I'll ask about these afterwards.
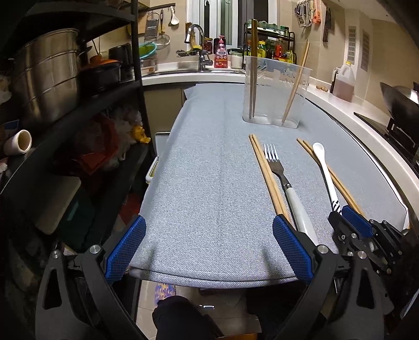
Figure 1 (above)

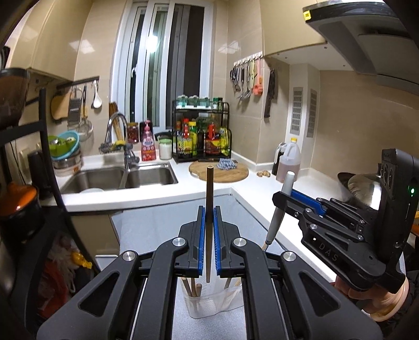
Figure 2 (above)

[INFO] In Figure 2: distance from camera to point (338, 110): 26 inches.
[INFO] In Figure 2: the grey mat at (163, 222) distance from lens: 22 inches.
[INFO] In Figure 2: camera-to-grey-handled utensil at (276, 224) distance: 7 inches.
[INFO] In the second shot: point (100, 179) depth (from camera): 35 inches.
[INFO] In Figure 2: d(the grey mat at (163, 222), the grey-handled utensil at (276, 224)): 19 inches.
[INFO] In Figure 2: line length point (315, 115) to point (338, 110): 7 inches.
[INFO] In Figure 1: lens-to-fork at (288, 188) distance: 7 inches.
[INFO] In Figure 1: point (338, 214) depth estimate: 5 inches.
